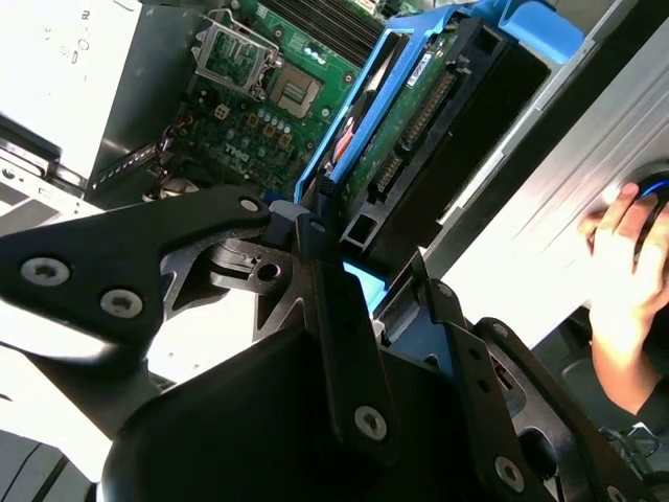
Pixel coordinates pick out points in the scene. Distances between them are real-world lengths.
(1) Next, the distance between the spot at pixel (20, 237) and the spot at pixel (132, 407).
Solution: The distance of the spot at pixel (20, 237) from the spot at pixel (132, 407) is about 0.03m.
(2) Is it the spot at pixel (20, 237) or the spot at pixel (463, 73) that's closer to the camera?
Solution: When the spot at pixel (20, 237) and the spot at pixel (463, 73) are compared by distance to the camera, the closer is the spot at pixel (20, 237).
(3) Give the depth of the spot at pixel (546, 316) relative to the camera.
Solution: The z-distance from the camera to the spot at pixel (546, 316) is 0.53m.
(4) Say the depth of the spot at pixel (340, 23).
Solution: The spot at pixel (340, 23) appears at a camera distance of 0.36m.
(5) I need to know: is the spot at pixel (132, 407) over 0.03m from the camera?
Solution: Yes.
